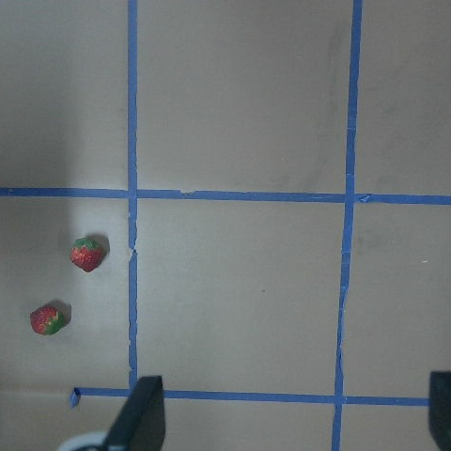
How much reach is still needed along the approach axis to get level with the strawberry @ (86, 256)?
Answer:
30.8cm in the pointing direction.
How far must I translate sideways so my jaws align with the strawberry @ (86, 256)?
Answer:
It's 20.2cm left.
